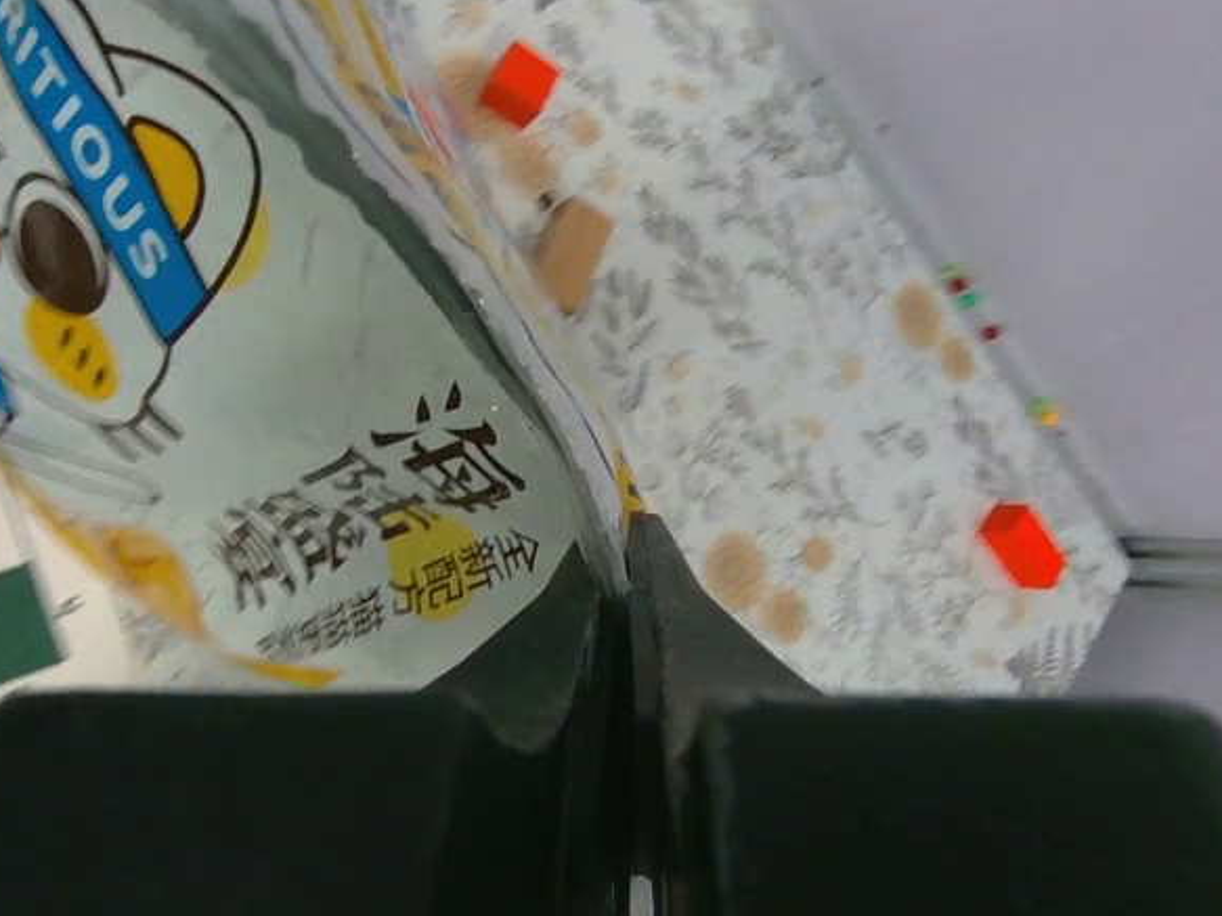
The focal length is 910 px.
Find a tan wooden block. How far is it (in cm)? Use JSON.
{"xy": [575, 235], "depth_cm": 40.9}
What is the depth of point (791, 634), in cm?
47.7
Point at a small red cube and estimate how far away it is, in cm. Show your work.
Pixel: (1013, 533)
Opposite edges: (994, 507), (1054, 586)
Span in the image = sqrt((1054 - 994)^2 + (586 - 507)^2) = 99 px
Physical span: about 5.9 cm
Distance from the camera = focal length * physical span / span in the image = 910 * 5.9 / 99 = 54.2 cm
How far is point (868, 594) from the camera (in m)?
0.506
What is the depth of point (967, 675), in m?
0.538
